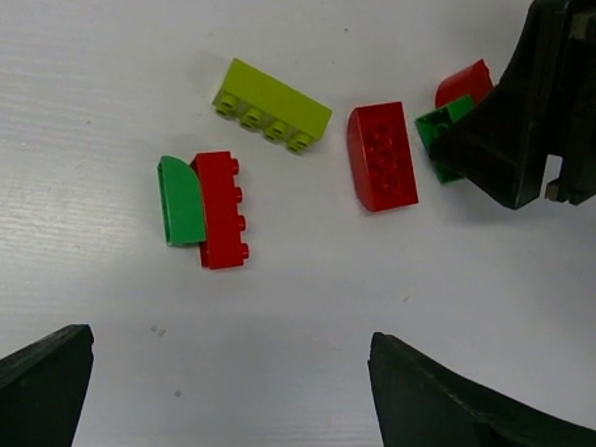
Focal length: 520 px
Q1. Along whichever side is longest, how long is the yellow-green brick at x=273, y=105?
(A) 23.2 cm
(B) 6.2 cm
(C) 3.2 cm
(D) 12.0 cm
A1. B

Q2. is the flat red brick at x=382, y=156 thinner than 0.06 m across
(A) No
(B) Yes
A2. B

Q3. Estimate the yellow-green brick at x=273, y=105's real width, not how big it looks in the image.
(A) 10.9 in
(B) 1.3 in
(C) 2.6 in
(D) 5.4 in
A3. B

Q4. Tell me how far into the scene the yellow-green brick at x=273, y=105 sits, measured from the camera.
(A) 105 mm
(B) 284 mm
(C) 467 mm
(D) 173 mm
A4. B

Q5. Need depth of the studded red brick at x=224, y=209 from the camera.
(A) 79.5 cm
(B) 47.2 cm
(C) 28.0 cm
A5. C

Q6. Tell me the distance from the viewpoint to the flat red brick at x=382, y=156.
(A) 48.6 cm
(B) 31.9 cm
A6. B

